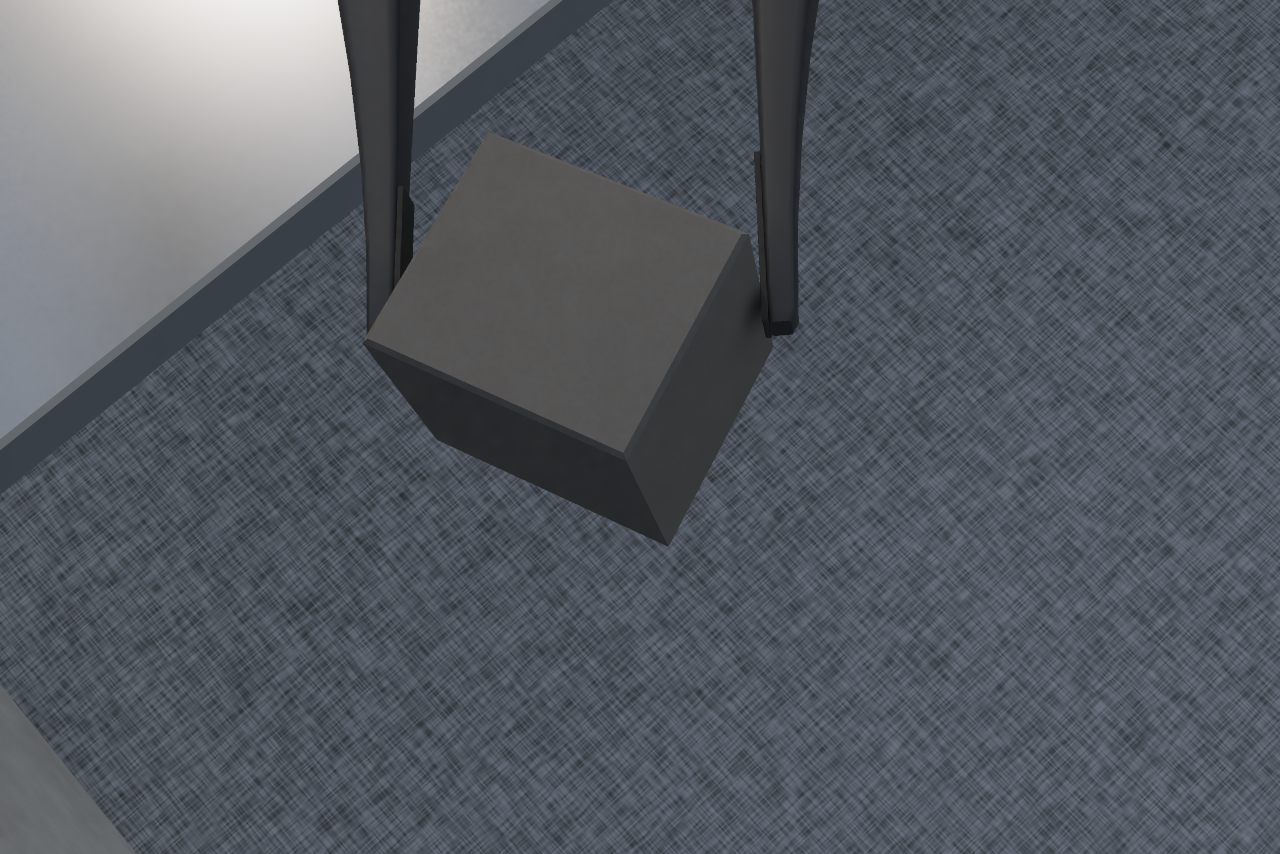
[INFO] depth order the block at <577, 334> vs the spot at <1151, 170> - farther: spot at <1151, 170>
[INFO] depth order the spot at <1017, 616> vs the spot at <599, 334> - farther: spot at <1017, 616>
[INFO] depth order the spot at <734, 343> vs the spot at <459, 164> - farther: spot at <459, 164>
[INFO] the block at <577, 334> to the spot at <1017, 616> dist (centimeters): 101.8
